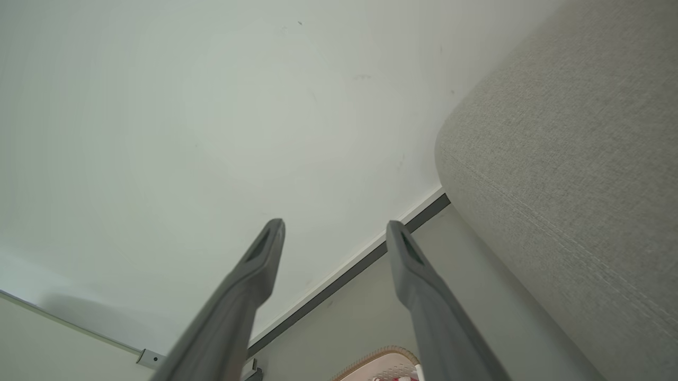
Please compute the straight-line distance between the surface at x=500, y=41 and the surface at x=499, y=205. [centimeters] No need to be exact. 50
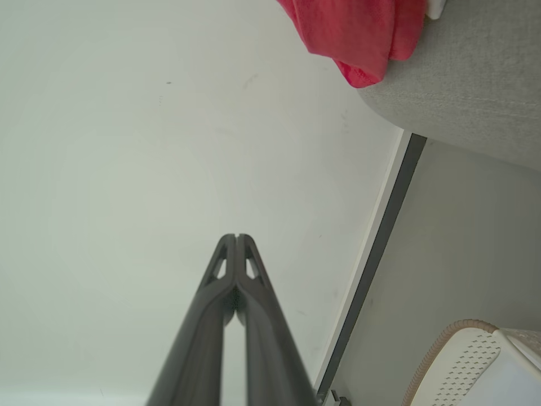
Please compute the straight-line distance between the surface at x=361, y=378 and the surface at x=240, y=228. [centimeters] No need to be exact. 64
